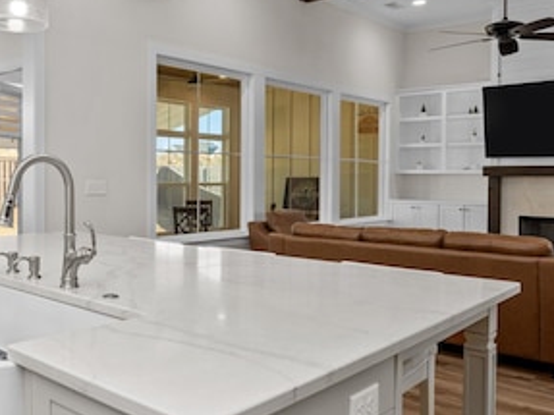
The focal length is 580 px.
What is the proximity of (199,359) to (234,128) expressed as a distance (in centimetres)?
487

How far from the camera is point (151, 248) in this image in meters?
2.66

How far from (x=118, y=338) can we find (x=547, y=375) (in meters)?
3.59

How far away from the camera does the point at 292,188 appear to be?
681 cm

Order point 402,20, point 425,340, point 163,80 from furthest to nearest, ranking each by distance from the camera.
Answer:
point 402,20
point 163,80
point 425,340

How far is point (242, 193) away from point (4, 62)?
2.70m

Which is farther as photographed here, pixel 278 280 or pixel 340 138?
pixel 340 138

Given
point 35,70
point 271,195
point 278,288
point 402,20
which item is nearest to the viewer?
point 278,288

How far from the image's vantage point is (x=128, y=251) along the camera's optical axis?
2508mm

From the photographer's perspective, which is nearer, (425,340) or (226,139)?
(425,340)

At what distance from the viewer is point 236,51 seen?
5.63 meters

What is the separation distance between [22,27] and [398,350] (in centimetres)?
219

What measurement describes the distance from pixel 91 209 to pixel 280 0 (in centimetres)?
328

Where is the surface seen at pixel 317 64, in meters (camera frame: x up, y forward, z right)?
(1.66, 6.86, 0.44)

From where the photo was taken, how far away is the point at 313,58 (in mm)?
6779

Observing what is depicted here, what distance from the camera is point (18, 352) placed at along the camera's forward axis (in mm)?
1081

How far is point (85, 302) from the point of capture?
61.6 inches

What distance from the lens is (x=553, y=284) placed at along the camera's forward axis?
3892 millimetres

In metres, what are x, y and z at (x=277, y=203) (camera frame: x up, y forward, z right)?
(0.05, 6.59, -0.03)

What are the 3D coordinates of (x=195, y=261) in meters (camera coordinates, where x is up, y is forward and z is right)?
(-0.21, 2.33, -0.33)

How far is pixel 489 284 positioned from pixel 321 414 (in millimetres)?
1135

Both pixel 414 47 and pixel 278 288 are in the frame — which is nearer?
pixel 278 288

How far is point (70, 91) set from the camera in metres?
4.06
